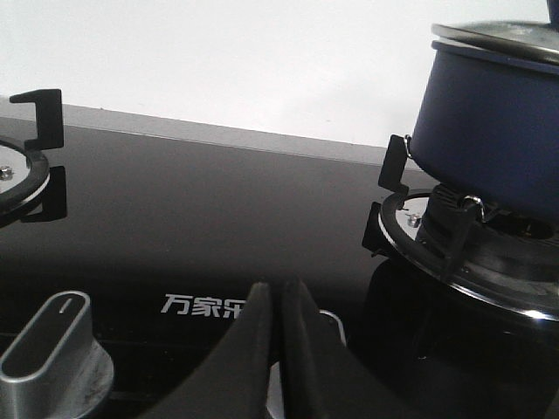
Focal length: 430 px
From where the picture was taken, the spot at pixel [207, 79] is about 529 mm away.
From where the picture was taken, the spot at pixel [108, 375] is about 162 mm away.
From where the picture was taken, the spot at pixel [283, 90] is about 541 mm away.
From where the picture was taken, the spot at pixel [261, 45] is about 518 mm away.
From where the picture was taken, the spot at pixel [521, 107] is about 237 mm away.
